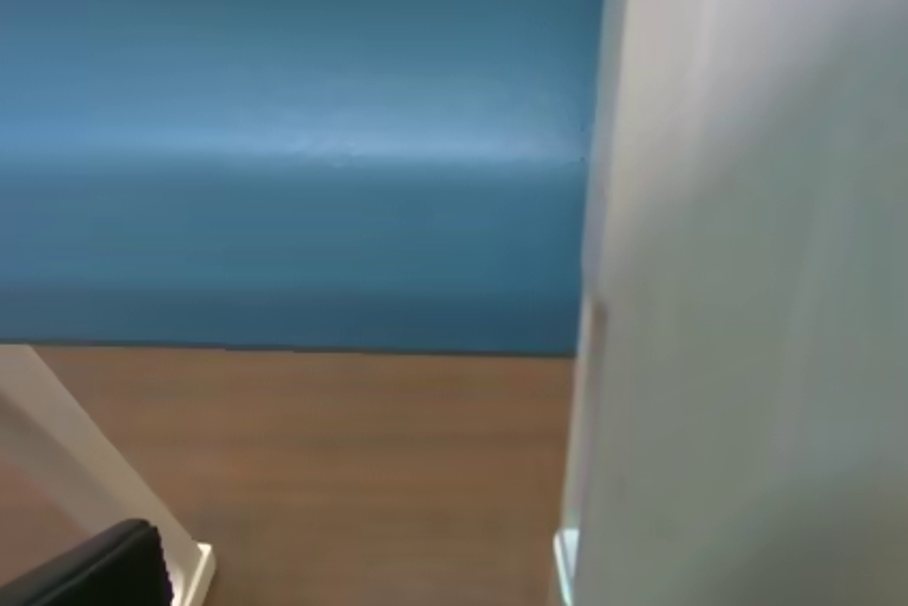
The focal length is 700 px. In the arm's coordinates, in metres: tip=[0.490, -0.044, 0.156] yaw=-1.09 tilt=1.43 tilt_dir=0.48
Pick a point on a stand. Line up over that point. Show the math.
Stand: at (200, 141)
Spot straight below the gripper: (496, 562)
Gap right in the picture ≈ -0.032 m
Gap up in the picture ≈ 0.011 m
Picture right, in the arm's axes = (cos(yaw), sin(yaw)) = (cos(-1.09), sin(-1.09)) = (0.462, -0.887)
Picture up, in the arm's axes = (-sin(yaw), cos(yaw)) = (0.887, 0.462)
Move = gap right * picture right + gap up * picture up = -0.032 * (0.462, -0.887) + 0.011 * (0.887, 0.462) = (-0.005, 0.033) m
New position = tip + move = (0.490, -0.044) + (-0.005, 0.033) = (0.485, -0.011) m
Length of the move = sqrt((-0.005)^2 + 0.033^2) = 0.033 m
Lined up to begin with (within 0.02 m)? 0.033 >= 0.02, so no
